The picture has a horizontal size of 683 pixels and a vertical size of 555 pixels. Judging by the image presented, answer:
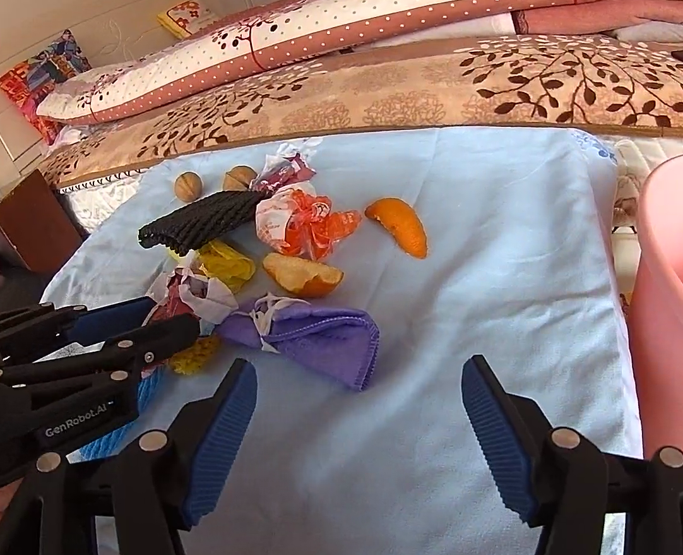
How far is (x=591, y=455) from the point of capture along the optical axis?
2.55 inches

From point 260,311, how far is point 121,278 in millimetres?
198

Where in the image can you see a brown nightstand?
(24, 222)

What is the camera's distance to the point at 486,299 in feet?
0.67

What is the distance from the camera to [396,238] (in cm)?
25.6

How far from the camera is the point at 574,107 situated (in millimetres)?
360

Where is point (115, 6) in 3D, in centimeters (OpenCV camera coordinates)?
(-111.9, -128.8, 130.3)

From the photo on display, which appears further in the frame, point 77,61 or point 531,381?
point 77,61

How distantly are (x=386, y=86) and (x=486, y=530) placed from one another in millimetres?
504

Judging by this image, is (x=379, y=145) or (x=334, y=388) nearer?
(x=334, y=388)

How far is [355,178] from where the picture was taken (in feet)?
1.10

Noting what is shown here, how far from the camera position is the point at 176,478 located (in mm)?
69

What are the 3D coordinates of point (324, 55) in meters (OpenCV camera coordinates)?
(-0.039, -0.432, 0.673)

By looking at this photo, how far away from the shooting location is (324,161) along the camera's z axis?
0.37 metres

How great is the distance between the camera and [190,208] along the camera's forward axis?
0.980 ft

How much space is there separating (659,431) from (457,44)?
23.38 inches

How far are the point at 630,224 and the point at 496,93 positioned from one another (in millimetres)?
268

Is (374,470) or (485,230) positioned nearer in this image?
(374,470)
